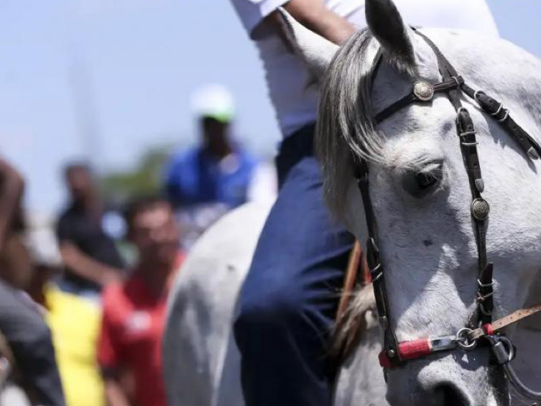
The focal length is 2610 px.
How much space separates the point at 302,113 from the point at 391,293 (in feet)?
7.88

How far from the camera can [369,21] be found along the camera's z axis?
6.30 meters

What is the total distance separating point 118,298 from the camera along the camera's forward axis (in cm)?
1819

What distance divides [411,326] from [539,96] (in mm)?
869

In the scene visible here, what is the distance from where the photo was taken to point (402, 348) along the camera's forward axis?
609cm

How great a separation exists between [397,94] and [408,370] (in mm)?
742

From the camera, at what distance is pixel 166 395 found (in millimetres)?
12009

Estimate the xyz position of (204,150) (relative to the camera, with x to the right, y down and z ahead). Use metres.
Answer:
(-0.51, -0.41, 20.23)

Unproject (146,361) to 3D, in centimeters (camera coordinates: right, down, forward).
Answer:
(-86, 110, 1807)

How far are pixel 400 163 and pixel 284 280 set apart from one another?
177cm

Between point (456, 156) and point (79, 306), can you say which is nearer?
point (456, 156)

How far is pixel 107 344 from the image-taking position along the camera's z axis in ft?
59.9

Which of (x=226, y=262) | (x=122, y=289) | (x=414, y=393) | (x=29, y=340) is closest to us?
(x=414, y=393)

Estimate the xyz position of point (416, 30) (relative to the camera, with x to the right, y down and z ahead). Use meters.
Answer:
(0.38, -0.45, 6.84)

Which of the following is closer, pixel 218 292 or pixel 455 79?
pixel 455 79

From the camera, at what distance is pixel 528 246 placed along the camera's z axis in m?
6.29

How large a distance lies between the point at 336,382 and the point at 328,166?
1.60 meters

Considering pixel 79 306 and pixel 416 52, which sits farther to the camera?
pixel 79 306

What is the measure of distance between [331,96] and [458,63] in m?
0.37

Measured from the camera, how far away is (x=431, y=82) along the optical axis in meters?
6.45

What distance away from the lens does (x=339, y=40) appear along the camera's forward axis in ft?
24.8

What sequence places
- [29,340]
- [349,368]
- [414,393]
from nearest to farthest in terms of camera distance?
[414,393] < [349,368] < [29,340]

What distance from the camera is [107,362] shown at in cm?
1828
